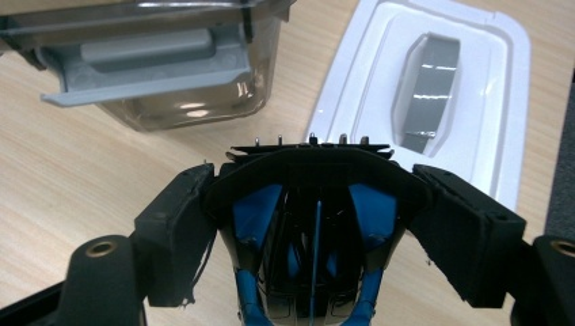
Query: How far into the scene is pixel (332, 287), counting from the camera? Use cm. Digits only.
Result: 9.4
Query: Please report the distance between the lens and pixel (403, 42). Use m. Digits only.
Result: 0.282
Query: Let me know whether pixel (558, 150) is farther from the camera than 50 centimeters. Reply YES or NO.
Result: NO
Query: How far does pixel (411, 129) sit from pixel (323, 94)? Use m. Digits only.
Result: 0.078
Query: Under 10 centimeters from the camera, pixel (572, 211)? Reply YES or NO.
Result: NO
